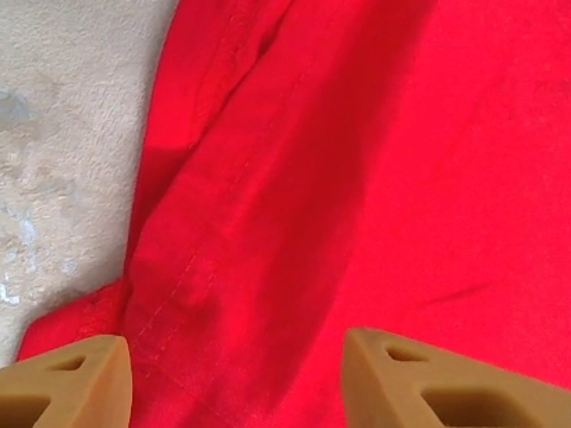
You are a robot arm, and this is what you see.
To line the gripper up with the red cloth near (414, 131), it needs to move 6 centimetres to the right.
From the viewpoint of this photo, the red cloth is 17 centimetres away.
